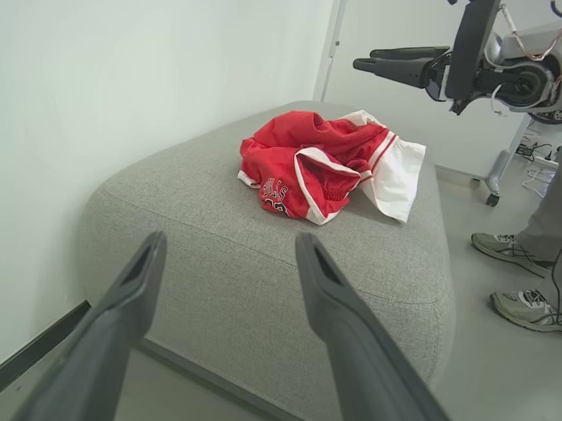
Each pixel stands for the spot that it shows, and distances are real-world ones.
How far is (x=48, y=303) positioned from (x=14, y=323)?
6.6 centimetres

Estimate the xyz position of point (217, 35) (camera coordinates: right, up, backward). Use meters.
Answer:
(-0.149, 0.412, -0.764)

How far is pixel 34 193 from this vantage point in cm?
43.0

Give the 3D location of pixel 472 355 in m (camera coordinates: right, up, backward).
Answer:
(0.447, -0.340, -0.794)

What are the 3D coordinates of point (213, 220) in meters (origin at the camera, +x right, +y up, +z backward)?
(-0.091, -0.013, -0.430)

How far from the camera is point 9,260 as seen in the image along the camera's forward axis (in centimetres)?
41.5

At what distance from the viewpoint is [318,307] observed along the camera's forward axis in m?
0.11

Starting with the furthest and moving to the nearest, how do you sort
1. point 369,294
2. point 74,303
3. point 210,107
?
1. point 210,107
2. point 74,303
3. point 369,294

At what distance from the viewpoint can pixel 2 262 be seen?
406 millimetres

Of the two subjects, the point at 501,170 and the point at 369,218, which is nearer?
the point at 369,218

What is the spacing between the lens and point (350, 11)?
5.319 feet

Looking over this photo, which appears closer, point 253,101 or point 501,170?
point 253,101

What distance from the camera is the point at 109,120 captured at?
531mm

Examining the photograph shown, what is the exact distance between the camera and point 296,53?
4.708ft

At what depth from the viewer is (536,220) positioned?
3.850 feet

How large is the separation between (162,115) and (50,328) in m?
0.48

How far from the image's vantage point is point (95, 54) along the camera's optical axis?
18.31 inches

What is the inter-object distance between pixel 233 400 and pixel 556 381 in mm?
746

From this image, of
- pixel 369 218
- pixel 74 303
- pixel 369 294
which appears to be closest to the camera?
pixel 369 294

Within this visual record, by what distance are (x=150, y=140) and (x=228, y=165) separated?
22.4 cm

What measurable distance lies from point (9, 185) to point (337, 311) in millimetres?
483

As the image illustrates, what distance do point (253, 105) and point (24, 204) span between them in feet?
2.81

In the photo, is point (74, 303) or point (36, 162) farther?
point (74, 303)
